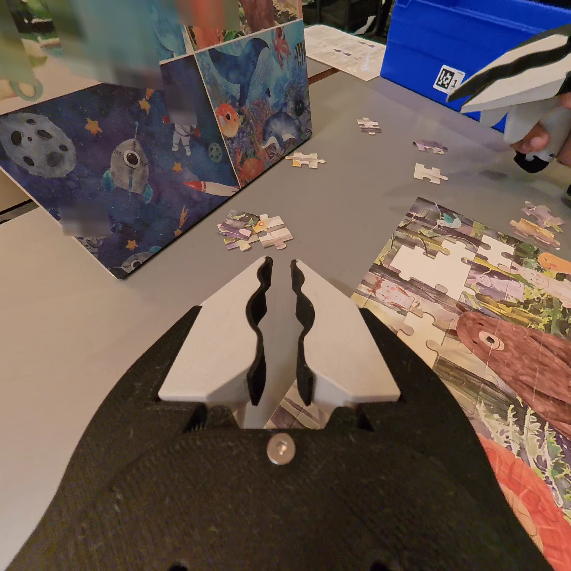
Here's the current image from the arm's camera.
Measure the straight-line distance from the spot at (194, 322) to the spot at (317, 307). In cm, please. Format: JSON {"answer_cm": 4.7}
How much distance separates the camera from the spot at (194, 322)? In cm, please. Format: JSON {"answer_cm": 8.8}
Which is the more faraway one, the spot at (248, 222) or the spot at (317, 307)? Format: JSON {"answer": "spot at (248, 222)"}
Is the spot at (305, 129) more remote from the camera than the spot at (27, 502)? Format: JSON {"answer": true}
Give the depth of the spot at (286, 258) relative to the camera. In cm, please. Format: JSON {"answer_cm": 22.0}
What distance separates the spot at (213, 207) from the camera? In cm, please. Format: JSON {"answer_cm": 24.2}
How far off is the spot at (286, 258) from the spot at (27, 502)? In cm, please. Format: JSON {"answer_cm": 21.6}
